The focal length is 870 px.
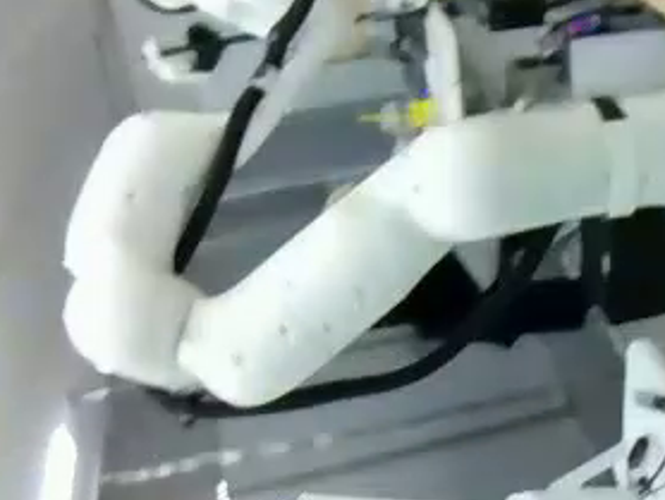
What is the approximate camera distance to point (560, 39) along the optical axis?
2411 millimetres

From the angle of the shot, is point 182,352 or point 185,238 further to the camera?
point 185,238

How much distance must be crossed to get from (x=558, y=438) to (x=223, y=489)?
5.037 ft

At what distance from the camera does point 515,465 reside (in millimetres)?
3769

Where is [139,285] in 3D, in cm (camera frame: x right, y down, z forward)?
(-18.2, 3.2, 81.0)

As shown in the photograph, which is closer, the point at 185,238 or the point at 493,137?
the point at 493,137

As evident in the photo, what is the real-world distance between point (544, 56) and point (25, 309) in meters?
2.413

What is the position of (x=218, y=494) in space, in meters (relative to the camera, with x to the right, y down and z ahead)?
(-0.515, 1.041, 3.684)

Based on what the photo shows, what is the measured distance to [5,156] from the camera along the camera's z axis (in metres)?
3.743

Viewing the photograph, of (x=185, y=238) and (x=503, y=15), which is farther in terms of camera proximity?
(x=503, y=15)

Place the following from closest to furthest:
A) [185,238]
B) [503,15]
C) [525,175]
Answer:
[525,175], [185,238], [503,15]

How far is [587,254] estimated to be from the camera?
244.4 cm

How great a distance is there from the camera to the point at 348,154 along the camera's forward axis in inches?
207.70

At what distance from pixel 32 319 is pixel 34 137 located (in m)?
0.973

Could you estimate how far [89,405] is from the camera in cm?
398.4

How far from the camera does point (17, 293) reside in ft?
11.775

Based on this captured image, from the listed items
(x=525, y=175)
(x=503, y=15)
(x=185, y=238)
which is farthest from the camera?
(x=503, y=15)

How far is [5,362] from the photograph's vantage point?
10.814ft

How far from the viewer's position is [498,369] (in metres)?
4.051

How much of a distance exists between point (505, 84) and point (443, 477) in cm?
198.3

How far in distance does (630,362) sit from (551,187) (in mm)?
459

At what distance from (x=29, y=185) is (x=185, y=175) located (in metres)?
3.386

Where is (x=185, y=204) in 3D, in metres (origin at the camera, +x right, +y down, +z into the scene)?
(-0.150, -0.046, 0.879)
